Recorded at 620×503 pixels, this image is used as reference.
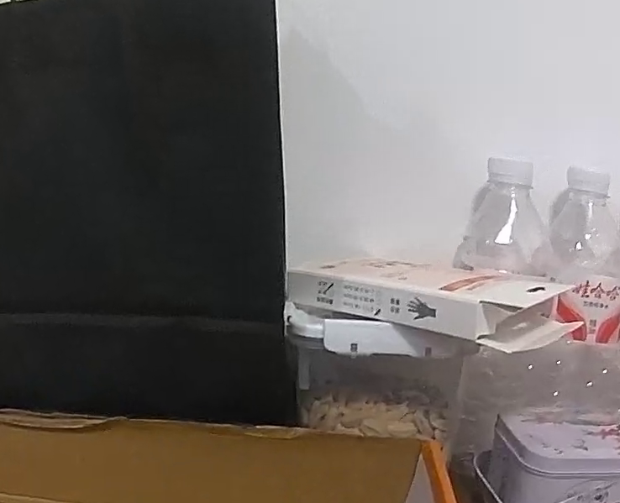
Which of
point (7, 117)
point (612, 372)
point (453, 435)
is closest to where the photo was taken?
point (7, 117)

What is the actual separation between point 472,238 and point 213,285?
7.94 inches

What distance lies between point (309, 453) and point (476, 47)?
0.313 meters

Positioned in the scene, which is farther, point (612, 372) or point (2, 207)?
point (612, 372)

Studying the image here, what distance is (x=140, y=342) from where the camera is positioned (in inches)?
13.58

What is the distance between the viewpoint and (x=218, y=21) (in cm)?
32.0

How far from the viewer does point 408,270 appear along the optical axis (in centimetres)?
38.9

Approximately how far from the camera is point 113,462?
0.336 m

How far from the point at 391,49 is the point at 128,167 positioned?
0.708 ft

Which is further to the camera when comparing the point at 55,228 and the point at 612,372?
the point at 612,372

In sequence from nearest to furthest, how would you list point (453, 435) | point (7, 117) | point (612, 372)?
point (7, 117), point (453, 435), point (612, 372)

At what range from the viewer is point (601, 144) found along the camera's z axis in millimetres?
445

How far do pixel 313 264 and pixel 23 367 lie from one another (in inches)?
7.83

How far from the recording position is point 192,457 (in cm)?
33.2

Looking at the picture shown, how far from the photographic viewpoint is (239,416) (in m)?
0.348

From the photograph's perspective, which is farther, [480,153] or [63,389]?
[480,153]

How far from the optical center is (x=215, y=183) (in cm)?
33.3

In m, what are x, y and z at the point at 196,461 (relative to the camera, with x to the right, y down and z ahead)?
(-0.063, 0.118, 0.332)

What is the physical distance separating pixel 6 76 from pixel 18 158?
0.171ft

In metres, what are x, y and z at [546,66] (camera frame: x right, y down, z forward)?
(0.182, -0.147, 0.439)

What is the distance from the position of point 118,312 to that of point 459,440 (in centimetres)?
24.7

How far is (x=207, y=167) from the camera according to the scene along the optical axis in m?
0.332

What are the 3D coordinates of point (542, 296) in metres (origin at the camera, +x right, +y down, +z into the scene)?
(0.125, 0.018, 0.319)
